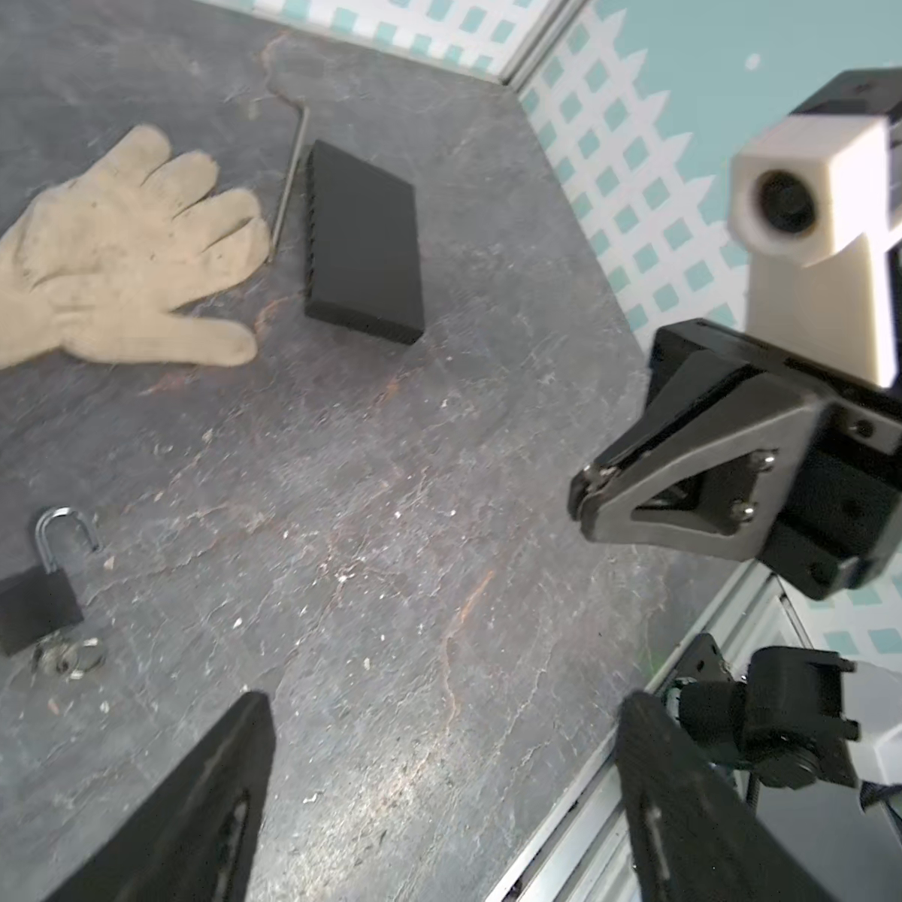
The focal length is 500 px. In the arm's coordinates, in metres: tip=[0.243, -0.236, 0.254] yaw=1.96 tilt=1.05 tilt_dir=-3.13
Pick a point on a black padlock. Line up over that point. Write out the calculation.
Black padlock: at (31, 602)
Spot straight below the gripper: (191, 720)
Offset right in the picture: about -0.085 m
Offset up in the picture: about 0.049 m
Picture right, in the arm's axes = (cos(yaw), sin(yaw)) = (cos(1.96), sin(1.96)) = (-0.379, 0.925)
Picture up, in the arm's axes = (-sin(yaw), cos(yaw)) = (-0.925, -0.379)
Move = offset right * picture right + offset up * picture up = -0.085 * (-0.379, 0.925) + 0.049 * (-0.925, -0.379) = (-0.013, -0.097) m
New position = tip + move = (0.243, -0.236) + (-0.013, -0.097) = (0.230, -0.333) m
Length of the move = sqrt((-0.013)^2 + (-0.097)^2) = 0.098 m
Lined up before the move (within 0.02 m)? 0.098 >= 0.02, so no
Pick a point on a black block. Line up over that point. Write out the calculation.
Black block: at (363, 243)
Spot straight below the gripper: (191, 720)
Offset right in the picture: about 0.061 m
Offset up in the picture: about 0.338 m
Picture right, in the arm's axes = (cos(yaw), sin(yaw)) = (cos(1.96), sin(1.96)) = (-0.379, 0.925)
Picture up, in the arm's axes = (-sin(yaw), cos(yaw)) = (-0.925, -0.379)
Move = offset right * picture right + offset up * picture up = 0.061 * (-0.379, 0.925) + 0.338 * (-0.925, -0.379) = (-0.336, -0.072) m
New position = tip + move = (0.243, -0.236) + (-0.336, -0.072) = (-0.093, -0.308) m
Length of the move = sqrt((-0.336)^2 + (-0.072)^2) = 0.344 m
Lined up before the move (within 0.02 m)? 0.344 >= 0.02, so no
